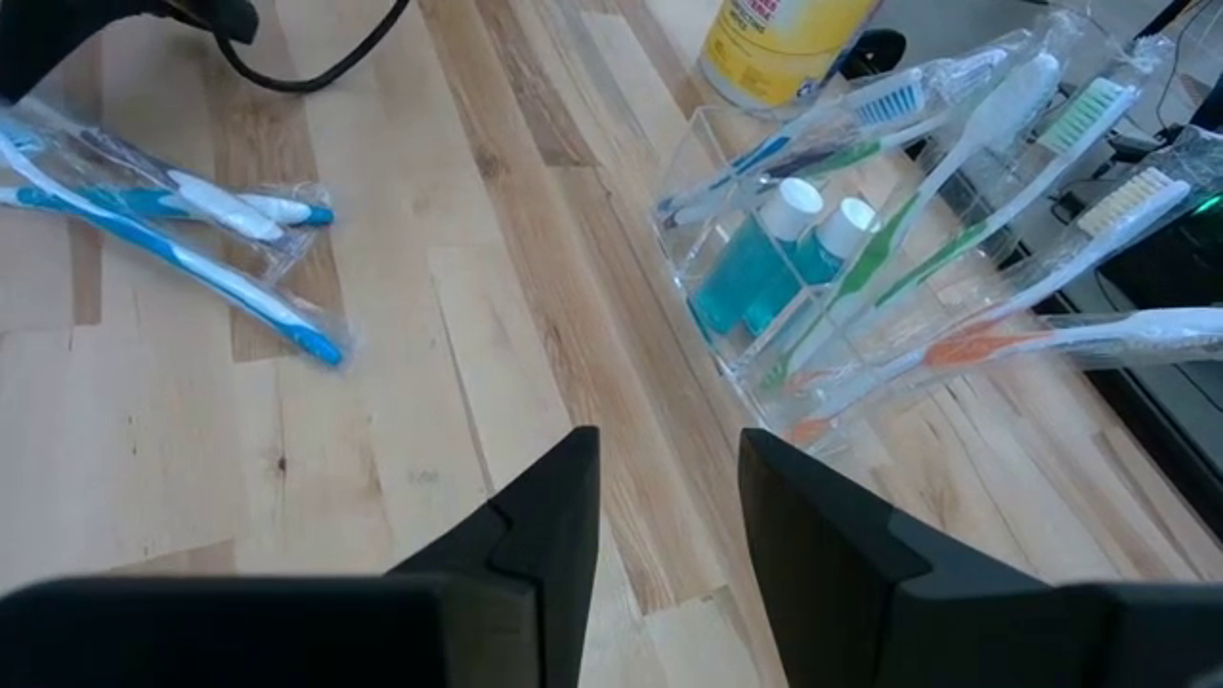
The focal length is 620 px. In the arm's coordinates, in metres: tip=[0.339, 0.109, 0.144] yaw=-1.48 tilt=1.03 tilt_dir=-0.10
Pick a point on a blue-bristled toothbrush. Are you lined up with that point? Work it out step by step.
Blue-bristled toothbrush: at (155, 203)
Going straight down, the gripper lands at: (510, 638)
Offset right in the picture ≈ -0.178 m
Offset up in the picture ≈ 0.163 m
Picture right, in the arm's axes = (cos(yaw), sin(yaw)) = (cos(-1.48), sin(-1.48)) = (0.091, -0.996)
Picture up, in the arm's axes = (-sin(yaw), cos(yaw)) = (0.996, 0.091)
Move = offset right * picture right + offset up * picture up = -0.178 * (0.091, -0.996) + 0.163 * (0.996, 0.091) = (0.146, 0.192) m
Target = tip + move = (0.339, 0.109) + (0.146, 0.192) = (0.485, 0.301) m
Distance to move = sqrt(0.146^2 + 0.192^2) = 0.241 m
Lined up (within 0.02 m)? 0.241 >= 0.02, so no
